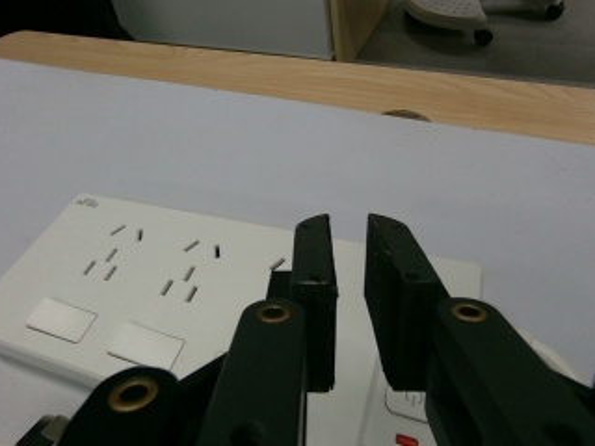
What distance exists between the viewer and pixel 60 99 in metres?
0.36

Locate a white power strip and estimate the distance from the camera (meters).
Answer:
(151, 279), 0.182 meters

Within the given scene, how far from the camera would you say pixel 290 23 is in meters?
1.33

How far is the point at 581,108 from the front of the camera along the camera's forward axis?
0.926 ft

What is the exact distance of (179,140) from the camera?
292 millimetres

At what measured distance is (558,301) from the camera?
17.1 cm

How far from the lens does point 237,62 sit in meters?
0.40

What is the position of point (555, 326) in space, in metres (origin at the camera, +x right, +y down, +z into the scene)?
(0.108, 0.043, 0.164)

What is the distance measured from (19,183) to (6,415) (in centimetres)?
17.1

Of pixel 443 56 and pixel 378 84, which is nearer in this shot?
pixel 378 84

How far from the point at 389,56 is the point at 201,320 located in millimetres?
1583

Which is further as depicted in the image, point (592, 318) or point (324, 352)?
point (592, 318)

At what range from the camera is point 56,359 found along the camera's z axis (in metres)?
0.16

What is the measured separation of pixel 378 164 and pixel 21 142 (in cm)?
27.8

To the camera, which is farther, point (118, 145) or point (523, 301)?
point (118, 145)

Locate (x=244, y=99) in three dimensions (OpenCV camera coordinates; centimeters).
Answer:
(-4.1, -9.6, 31.5)

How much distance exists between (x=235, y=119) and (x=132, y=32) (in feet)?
4.90

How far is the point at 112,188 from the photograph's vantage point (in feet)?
0.88
